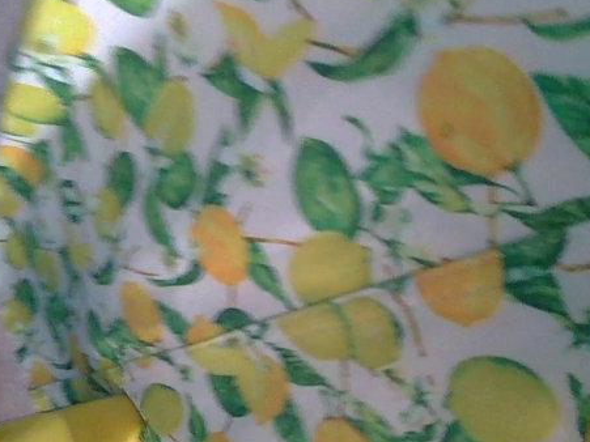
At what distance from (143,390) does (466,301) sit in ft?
0.464

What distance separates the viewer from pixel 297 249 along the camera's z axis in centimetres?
13.4

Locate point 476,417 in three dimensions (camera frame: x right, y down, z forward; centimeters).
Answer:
(4.0, 4.4, 10.9)

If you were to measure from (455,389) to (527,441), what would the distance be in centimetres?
1.8

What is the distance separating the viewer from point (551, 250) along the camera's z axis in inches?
3.67

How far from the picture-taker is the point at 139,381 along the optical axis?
0.200 meters

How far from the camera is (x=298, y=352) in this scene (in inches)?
5.55

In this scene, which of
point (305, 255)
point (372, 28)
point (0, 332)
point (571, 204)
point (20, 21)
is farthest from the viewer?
point (0, 332)

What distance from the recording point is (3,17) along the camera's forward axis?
0.767ft

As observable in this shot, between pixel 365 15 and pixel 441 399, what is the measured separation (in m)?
0.087

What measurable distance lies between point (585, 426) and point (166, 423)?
148 millimetres

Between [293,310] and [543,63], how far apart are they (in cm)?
8.5

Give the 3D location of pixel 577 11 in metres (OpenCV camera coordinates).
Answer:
(0.047, -0.035, 0.084)

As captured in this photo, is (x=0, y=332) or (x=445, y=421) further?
(x=0, y=332)

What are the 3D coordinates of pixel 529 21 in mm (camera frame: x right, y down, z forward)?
(41, -35, 90)

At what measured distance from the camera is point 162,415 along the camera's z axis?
0.631 feet

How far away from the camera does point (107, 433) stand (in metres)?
0.201

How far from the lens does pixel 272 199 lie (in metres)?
0.137

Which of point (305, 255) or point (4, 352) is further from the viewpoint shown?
point (4, 352)

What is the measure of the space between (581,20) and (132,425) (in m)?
0.202

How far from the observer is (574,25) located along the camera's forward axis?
0.279 feet

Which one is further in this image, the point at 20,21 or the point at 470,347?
the point at 20,21

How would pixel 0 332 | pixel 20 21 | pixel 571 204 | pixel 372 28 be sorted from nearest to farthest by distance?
1. pixel 571 204
2. pixel 372 28
3. pixel 20 21
4. pixel 0 332
